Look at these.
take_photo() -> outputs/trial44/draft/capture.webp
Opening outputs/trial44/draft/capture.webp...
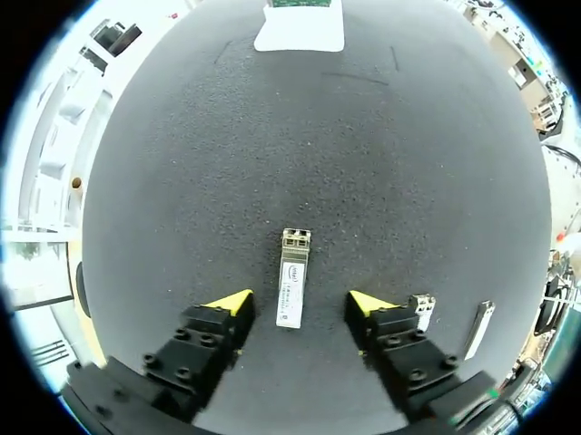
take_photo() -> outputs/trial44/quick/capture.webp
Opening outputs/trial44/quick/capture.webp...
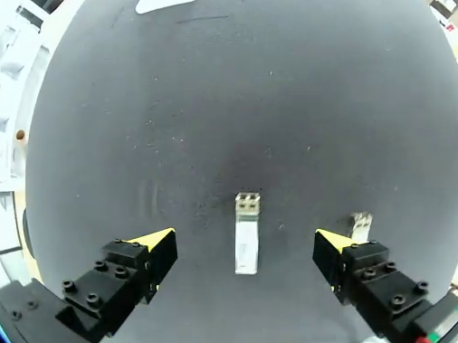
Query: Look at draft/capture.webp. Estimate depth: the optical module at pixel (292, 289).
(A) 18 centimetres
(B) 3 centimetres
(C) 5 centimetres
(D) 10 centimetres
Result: (D) 10 centimetres
